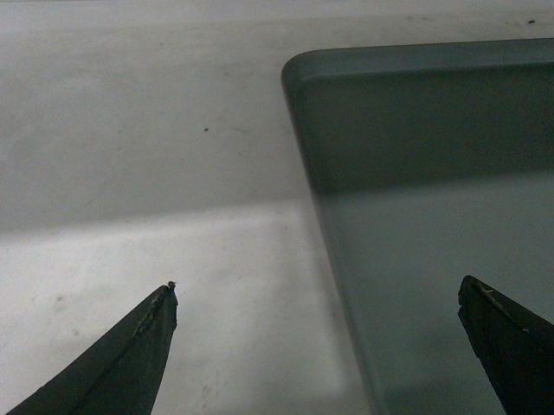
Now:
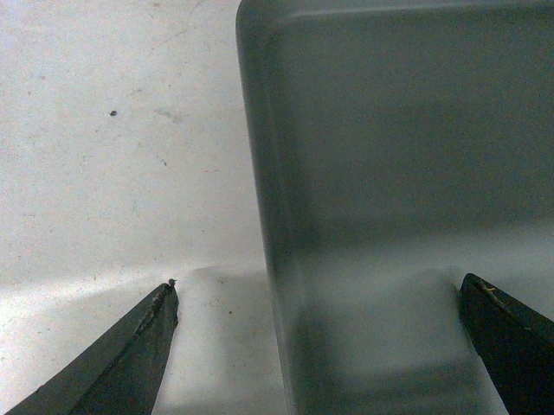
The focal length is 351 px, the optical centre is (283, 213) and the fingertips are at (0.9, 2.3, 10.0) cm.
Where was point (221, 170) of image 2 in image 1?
[276, 157]
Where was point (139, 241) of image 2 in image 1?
[228, 193]
